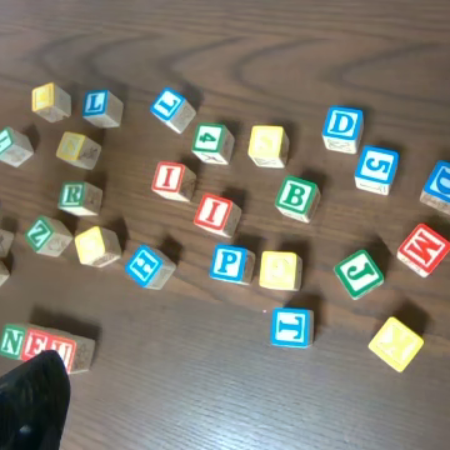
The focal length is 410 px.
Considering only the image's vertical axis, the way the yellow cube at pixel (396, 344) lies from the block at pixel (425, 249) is down.
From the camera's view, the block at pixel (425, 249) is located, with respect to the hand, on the right.
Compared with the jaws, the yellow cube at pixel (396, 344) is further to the right in the image.
